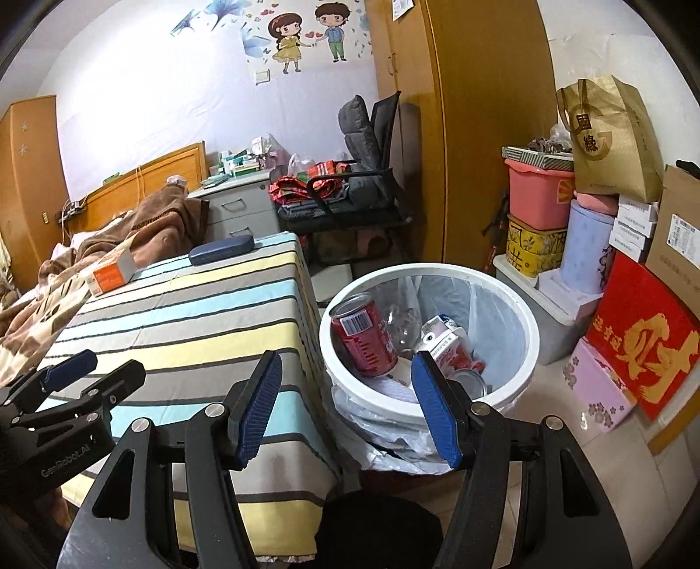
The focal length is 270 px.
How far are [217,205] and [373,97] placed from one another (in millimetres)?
1050

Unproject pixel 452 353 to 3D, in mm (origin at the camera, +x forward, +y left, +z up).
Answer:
(279, -124, -71)

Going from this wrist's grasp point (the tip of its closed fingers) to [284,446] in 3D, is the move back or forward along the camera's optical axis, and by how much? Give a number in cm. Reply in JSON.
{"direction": "forward", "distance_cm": 5.1}

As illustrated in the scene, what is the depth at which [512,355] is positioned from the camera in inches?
9.87

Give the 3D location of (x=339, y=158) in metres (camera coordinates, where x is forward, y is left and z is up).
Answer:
(1.429, 0.017, 0.765)

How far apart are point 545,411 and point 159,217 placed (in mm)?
1583

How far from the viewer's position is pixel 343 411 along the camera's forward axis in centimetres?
24.3

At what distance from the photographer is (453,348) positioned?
277 millimetres

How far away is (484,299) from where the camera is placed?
1.045ft

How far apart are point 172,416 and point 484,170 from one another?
3.232 feet

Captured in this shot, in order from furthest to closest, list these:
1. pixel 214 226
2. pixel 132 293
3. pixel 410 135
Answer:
pixel 214 226 > pixel 410 135 > pixel 132 293

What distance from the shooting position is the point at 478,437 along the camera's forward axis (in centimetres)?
6.1

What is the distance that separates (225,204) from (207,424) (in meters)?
1.168

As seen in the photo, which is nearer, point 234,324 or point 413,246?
point 234,324

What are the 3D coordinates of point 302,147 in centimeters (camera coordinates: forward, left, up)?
(137.6, 22.9, 81.9)

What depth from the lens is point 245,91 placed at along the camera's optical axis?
1.153m

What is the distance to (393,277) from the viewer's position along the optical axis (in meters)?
0.364

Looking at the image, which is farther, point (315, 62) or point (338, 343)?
point (315, 62)

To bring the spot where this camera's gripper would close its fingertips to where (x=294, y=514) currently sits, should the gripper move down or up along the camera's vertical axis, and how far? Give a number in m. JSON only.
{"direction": "down", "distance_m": 0.116}

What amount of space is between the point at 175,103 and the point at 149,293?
148.2 cm

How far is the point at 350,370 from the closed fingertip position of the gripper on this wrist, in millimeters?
149

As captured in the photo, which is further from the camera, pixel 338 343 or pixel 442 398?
pixel 338 343

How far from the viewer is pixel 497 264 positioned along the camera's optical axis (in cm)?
86.5

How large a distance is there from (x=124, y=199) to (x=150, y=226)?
33.22 inches

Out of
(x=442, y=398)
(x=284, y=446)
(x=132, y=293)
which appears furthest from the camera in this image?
(x=132, y=293)

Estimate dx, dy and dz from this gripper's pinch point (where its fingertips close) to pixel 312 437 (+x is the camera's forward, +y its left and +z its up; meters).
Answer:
(0.075, 0.027, -0.089)

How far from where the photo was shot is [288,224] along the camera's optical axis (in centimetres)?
95.0
